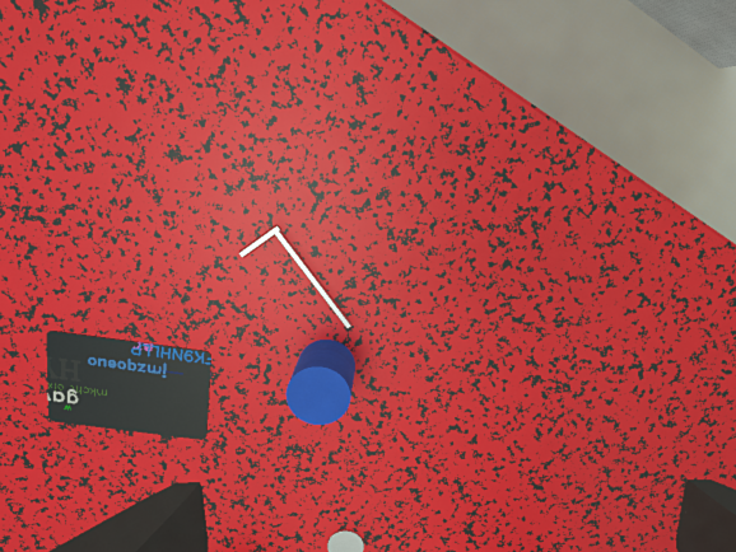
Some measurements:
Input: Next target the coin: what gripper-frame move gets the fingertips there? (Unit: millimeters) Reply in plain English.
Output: 41 mm left, 163 mm down and 189 mm forward in the hand's frame.
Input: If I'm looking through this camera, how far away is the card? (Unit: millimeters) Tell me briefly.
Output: Estimated at 321 mm.
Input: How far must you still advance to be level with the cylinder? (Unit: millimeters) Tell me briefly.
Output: 155 mm ahead.
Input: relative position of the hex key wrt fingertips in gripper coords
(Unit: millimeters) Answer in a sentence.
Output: Travel 58 mm left, 8 mm up and 188 mm forward.
